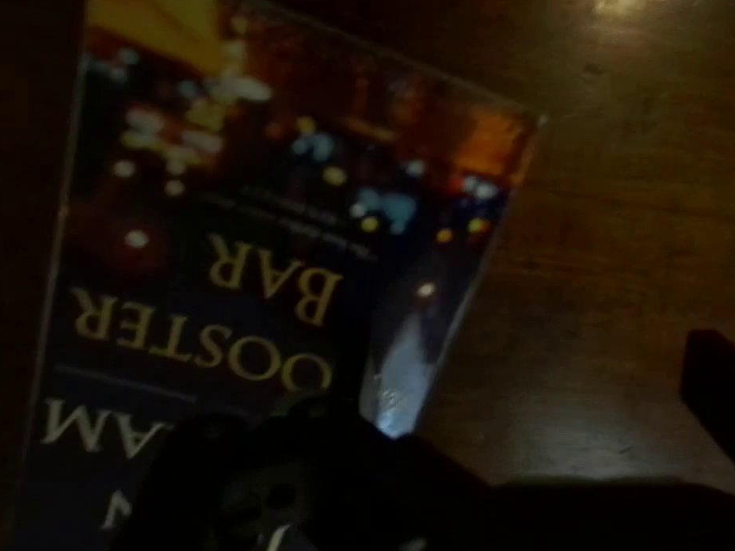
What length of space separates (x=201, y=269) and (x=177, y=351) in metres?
0.03

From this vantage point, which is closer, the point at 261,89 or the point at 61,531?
the point at 261,89

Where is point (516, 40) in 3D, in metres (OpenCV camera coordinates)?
(0.042, -0.066, 0.160)

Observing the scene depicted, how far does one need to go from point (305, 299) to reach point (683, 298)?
0.13m

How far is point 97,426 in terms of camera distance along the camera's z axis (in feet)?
0.57

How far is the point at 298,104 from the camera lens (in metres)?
0.14

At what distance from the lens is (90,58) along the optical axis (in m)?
0.14

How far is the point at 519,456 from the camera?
217 mm

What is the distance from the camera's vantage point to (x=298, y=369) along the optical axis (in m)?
0.17

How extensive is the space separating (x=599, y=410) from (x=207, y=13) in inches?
7.13

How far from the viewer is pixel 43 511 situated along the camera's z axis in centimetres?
18.6

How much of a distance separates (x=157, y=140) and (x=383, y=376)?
0.09 meters

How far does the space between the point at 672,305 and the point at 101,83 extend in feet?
0.60

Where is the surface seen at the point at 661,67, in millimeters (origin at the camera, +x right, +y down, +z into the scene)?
(86, -61, 163)

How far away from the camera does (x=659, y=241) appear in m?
0.18

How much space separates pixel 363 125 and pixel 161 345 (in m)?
0.08

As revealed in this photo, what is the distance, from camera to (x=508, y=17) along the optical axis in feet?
0.52

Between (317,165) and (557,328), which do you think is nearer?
(317,165)

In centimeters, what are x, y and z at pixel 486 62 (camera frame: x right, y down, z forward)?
(3.4, -6.0, 16.2)

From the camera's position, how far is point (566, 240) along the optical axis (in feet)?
0.60
